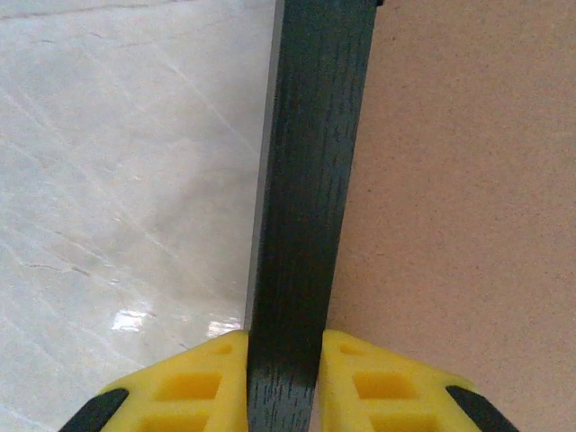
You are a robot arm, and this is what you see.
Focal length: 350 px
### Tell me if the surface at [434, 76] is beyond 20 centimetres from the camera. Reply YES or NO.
NO.

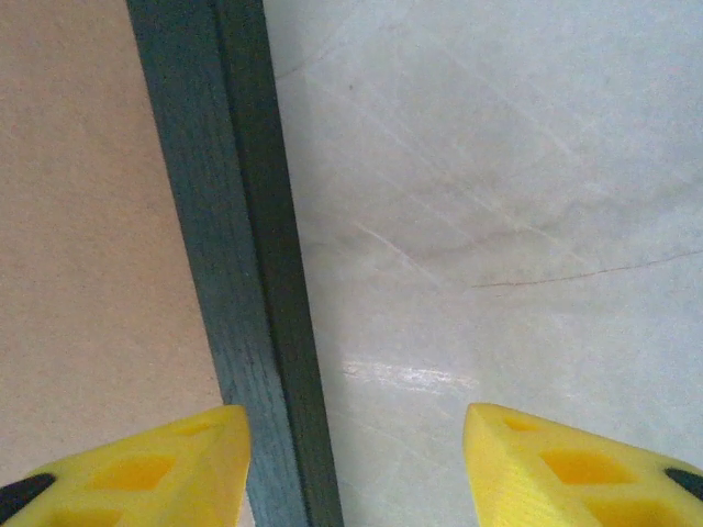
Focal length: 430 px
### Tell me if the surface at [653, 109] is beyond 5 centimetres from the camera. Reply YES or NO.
YES.

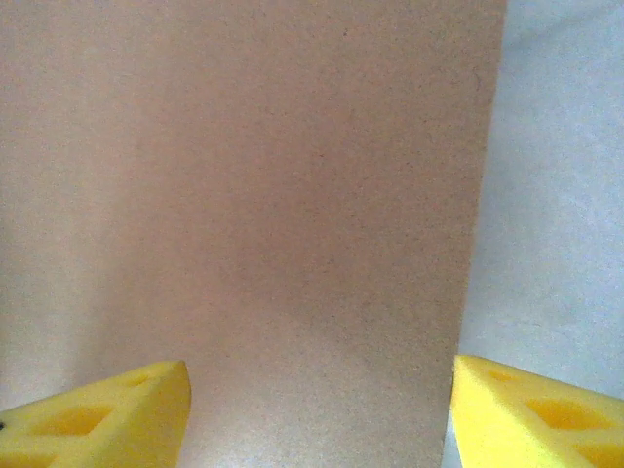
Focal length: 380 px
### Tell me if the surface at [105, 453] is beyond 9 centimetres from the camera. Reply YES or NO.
NO.

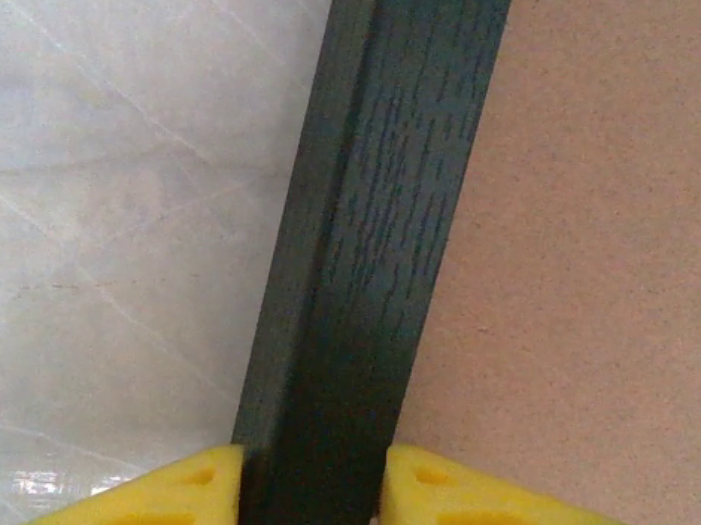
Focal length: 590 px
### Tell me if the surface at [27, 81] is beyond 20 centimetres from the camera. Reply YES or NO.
NO.

